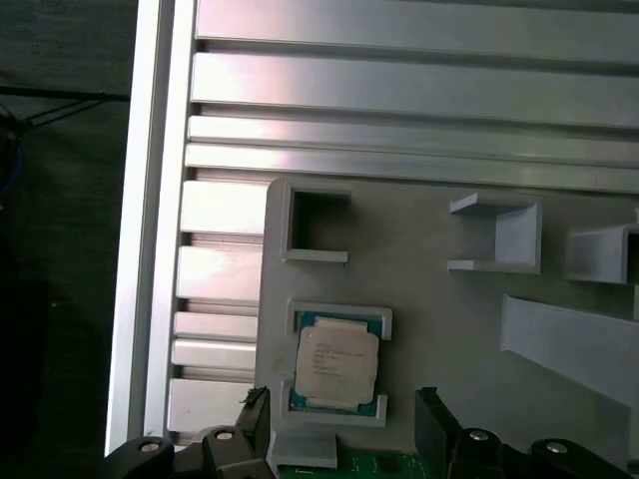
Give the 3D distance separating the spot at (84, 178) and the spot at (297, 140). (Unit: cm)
106.9 centimetres
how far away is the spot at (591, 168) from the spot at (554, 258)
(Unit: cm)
6.2 centimetres
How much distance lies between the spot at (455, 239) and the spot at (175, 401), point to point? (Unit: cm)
19.2 centimetres
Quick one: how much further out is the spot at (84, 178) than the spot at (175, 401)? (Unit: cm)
85.6 centimetres
